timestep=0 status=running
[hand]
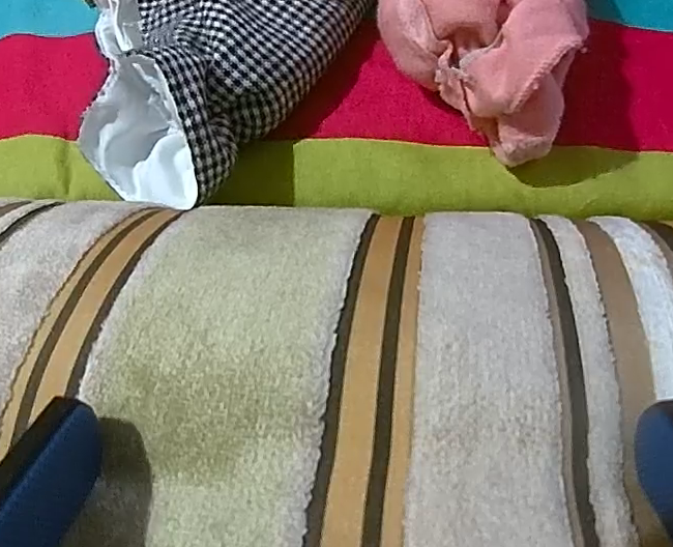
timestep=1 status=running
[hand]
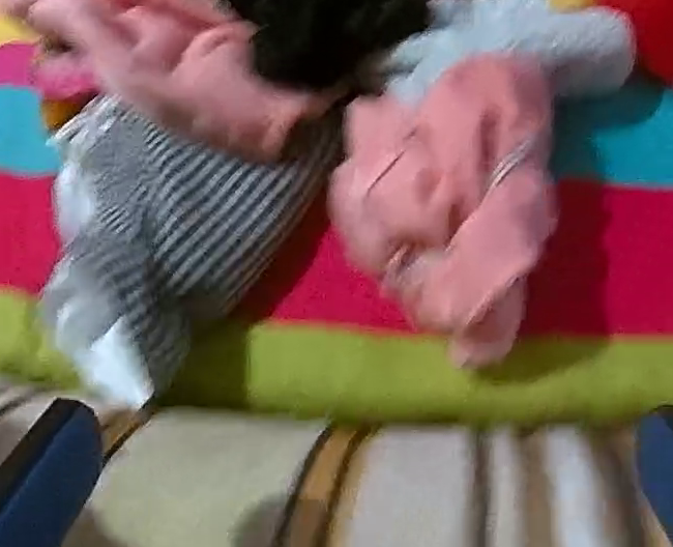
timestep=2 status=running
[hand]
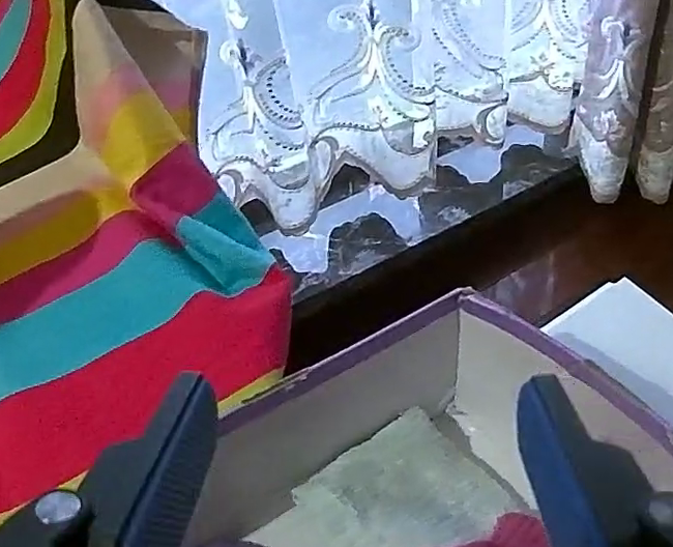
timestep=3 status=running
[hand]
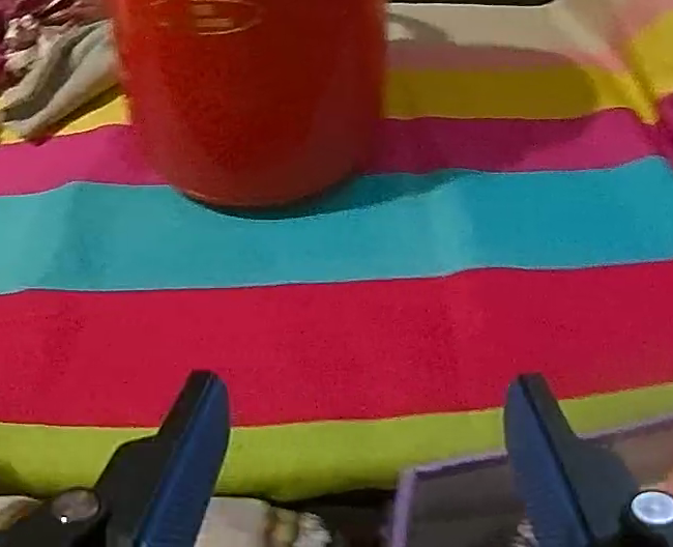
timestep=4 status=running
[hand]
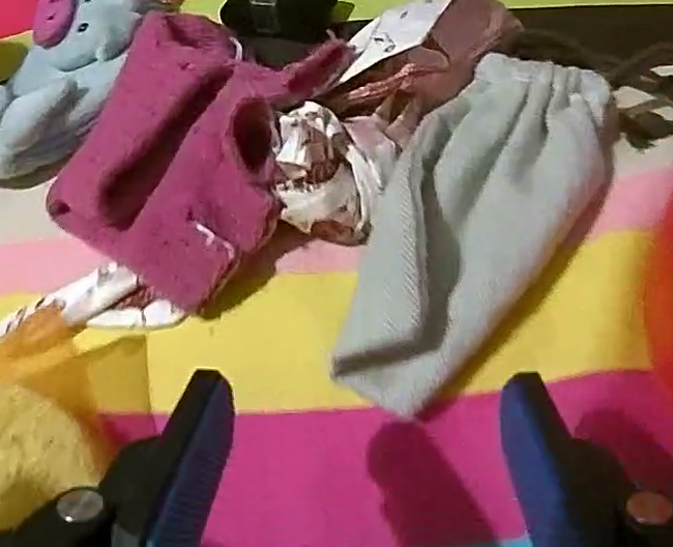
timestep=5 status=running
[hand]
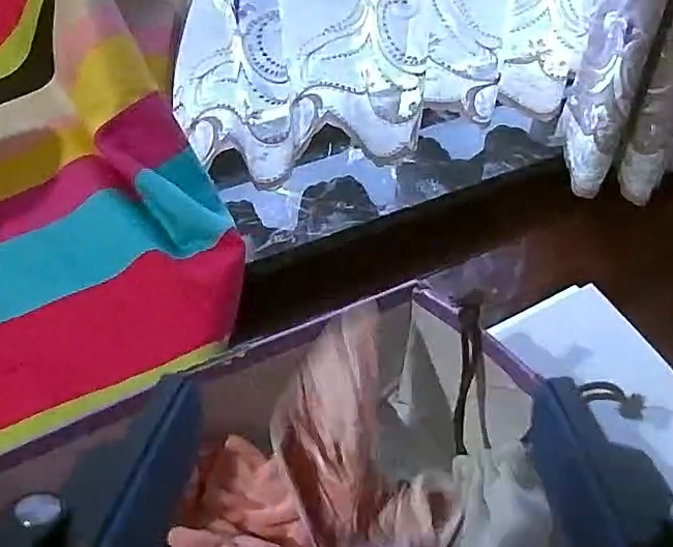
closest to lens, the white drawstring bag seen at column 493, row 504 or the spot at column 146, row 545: the spot at column 146, row 545
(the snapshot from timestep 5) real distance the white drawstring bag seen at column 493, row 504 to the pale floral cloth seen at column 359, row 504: 2.6 inches
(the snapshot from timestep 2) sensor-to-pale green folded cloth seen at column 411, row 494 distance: 13.7 inches
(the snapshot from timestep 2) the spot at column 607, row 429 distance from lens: 11.4 inches
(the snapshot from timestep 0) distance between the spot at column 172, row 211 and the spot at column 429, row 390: 3.7 inches
